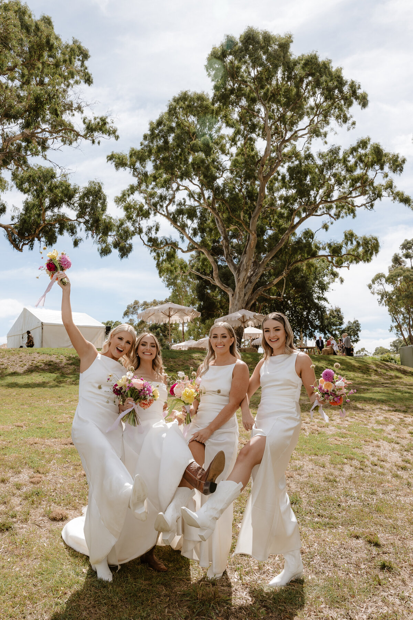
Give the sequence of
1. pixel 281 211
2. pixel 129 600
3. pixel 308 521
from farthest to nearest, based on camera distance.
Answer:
pixel 281 211 → pixel 308 521 → pixel 129 600

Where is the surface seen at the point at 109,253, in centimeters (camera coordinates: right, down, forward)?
(-470, -274, 1944)

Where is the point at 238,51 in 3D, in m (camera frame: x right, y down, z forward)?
(1.55, -12.56, 19.52)

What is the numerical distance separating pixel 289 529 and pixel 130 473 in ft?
4.93

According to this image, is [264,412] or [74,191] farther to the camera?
[74,191]

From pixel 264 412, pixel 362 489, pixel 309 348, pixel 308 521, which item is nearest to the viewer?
pixel 264 412

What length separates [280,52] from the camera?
19078mm

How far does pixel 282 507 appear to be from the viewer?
359cm

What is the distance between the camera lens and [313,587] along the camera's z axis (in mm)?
3477

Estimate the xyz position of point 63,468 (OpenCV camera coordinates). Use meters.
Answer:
(-2.23, 2.47, 6.26)

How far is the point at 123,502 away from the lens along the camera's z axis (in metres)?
3.15

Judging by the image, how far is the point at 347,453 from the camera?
777cm

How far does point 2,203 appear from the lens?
17406mm

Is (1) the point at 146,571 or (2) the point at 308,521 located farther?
(2) the point at 308,521

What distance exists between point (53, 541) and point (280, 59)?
70.2 ft

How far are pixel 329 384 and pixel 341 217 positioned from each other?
21.0m

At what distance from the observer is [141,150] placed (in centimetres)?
2077

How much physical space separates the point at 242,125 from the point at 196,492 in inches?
873

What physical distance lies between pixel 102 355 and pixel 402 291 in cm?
4325

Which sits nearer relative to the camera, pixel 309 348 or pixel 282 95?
pixel 282 95

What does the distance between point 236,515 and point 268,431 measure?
2081mm

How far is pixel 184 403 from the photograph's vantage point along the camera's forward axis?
13.0ft

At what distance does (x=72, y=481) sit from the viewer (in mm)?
5754
